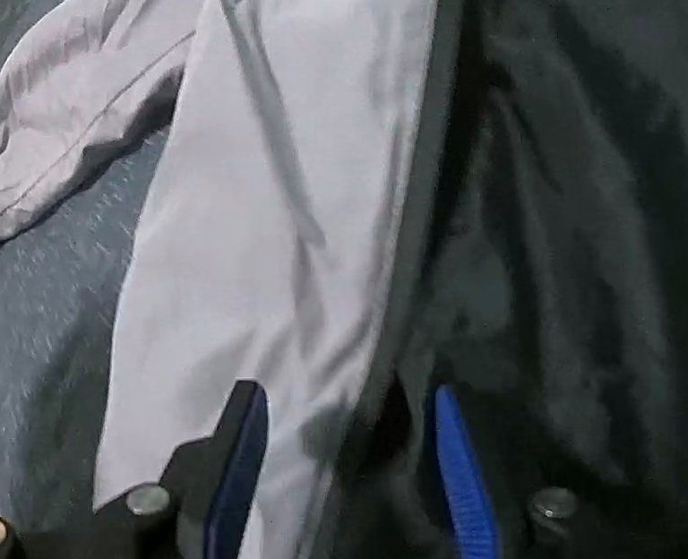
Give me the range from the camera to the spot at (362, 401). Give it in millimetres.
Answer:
Estimated at 127 mm.
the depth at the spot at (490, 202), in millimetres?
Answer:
The spot at (490, 202) sits about 149 mm away.
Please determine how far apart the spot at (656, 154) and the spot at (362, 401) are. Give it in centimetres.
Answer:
Somewhere around 9.6 cm.
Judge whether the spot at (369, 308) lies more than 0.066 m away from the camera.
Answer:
Yes.
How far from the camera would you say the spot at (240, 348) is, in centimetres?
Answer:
About 13.6 cm from the camera.
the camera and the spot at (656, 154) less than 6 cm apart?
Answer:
No.
